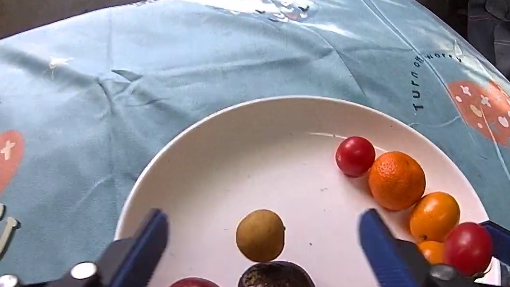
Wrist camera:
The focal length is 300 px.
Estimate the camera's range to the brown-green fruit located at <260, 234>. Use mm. 138 millimeters.
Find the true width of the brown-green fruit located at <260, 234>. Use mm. About 25 millimeters across.
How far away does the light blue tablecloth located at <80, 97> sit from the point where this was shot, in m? Its depth is about 0.25 meters.
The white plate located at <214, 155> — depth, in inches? Looks like 8 inches.
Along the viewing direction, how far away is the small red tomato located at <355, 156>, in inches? Depth: 8 inches.
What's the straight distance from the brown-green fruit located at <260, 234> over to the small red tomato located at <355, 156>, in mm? It's about 105 millimeters.
